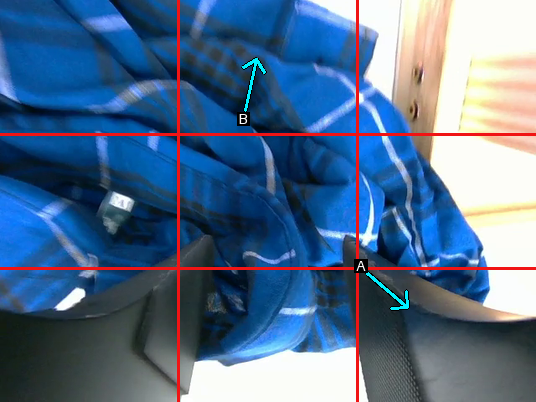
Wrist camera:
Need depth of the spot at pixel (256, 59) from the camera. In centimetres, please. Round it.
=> approx. 16 centimeters
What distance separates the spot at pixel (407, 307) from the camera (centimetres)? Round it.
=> approx. 7 centimeters
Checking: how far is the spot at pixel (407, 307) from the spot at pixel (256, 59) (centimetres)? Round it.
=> approx. 14 centimeters
